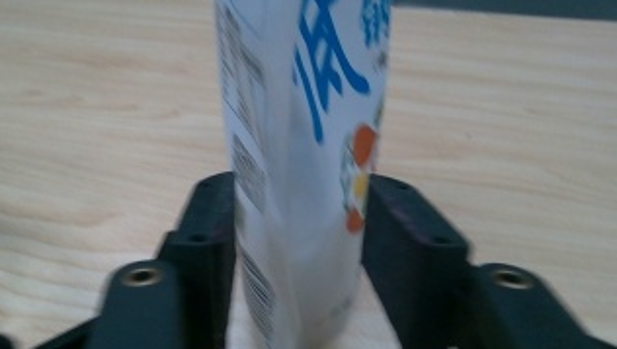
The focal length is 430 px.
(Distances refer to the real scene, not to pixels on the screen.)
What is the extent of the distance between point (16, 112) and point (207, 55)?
150 mm

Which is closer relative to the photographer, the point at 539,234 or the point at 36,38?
the point at 539,234

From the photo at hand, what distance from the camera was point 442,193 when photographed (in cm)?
22.5

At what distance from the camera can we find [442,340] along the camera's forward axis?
0.078 m

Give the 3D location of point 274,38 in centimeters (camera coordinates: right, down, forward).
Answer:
(-0.6, -2.4, 7.5)

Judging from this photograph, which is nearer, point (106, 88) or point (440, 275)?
point (440, 275)

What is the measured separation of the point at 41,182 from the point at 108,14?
27.0cm

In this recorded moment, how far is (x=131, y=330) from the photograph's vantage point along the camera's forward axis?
5.5 centimetres

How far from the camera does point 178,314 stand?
6.0cm

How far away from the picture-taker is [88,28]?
0.398m

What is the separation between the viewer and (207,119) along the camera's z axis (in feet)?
0.906

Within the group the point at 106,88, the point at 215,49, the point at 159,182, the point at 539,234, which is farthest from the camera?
the point at 215,49

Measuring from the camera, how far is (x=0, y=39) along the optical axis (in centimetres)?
38.1

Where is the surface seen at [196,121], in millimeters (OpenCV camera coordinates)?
(-74, -35, 275)

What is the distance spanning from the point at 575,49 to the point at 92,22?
42.9 centimetres

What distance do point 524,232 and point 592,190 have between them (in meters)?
0.054

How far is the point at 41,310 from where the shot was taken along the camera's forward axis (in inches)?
6.45

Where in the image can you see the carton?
(297, 108)
